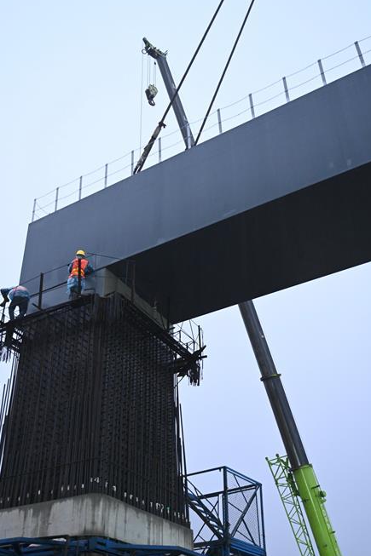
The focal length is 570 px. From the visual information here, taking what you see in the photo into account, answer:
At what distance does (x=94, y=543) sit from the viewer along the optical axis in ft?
41.2

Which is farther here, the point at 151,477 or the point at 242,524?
the point at 242,524

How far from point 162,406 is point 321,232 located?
7236 mm

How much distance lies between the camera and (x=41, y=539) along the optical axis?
1256 centimetres

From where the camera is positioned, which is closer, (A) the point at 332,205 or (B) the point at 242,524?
(A) the point at 332,205

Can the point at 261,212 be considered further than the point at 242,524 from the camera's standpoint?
No

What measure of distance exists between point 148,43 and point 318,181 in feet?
66.7

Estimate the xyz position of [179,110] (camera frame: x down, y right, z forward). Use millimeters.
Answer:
(-8119, -309, 28293)

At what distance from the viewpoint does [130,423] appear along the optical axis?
16114 mm

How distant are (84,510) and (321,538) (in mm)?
15170

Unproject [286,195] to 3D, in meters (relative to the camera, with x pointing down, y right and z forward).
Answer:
(-2.19, 2.69, 15.56)

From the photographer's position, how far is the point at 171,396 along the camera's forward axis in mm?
18685

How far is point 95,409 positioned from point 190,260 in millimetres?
5601

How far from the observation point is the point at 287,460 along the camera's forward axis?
2693 cm

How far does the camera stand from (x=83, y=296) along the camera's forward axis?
56.0 feet

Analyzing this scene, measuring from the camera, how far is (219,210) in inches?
647

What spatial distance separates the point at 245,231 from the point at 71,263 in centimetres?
573

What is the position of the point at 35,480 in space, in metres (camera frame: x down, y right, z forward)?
(5.40, -3.99, 14.87)

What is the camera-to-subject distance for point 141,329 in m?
18.3

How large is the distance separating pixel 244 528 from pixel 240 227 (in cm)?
1031

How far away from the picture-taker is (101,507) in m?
13.3
